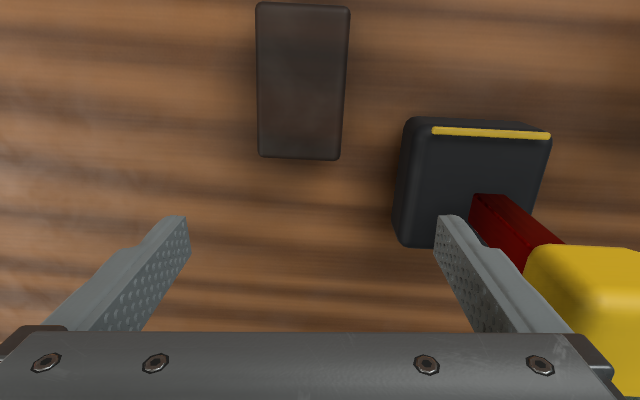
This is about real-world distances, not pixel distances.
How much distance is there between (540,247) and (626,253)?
1.26 inches

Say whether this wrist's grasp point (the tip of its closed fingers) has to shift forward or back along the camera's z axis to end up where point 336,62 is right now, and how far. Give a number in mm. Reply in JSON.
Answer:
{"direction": "forward", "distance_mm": 68}

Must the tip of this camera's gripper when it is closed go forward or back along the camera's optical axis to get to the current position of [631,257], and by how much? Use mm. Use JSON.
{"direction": "back", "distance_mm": 21}

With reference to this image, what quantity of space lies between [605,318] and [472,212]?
12.5cm

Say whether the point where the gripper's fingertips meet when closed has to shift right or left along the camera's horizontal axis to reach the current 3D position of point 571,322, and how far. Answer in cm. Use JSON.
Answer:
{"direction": "right", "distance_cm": 9.2}

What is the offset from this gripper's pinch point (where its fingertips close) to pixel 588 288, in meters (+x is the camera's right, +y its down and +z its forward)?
(0.096, 0.015, -0.039)

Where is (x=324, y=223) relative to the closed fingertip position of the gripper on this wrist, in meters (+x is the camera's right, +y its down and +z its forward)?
(0.008, 0.006, 0.167)

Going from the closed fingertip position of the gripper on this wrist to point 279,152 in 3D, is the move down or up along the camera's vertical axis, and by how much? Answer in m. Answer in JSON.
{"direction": "up", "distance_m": 0.049}

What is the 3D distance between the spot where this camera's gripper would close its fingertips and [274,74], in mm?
123

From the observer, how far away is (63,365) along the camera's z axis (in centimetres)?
6.7

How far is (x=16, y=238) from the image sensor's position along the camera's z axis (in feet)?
1.121

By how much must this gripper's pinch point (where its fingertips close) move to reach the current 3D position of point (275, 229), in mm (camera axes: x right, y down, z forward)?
(-37, 12, 171)

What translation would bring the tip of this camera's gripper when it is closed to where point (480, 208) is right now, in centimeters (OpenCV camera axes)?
(10.6, -1.0, 6.6)

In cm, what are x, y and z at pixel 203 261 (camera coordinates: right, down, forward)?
(-11.3, 5.9, 34.8)

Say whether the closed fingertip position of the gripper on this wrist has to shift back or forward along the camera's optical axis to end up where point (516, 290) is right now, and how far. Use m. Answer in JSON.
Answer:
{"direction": "back", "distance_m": 0.057}

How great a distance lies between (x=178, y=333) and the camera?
0.244ft

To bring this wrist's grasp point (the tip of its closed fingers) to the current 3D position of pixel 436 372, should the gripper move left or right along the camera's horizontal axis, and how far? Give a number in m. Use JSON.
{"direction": "right", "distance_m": 0.025}

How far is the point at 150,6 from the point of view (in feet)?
0.869

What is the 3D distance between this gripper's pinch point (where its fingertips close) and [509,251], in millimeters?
109
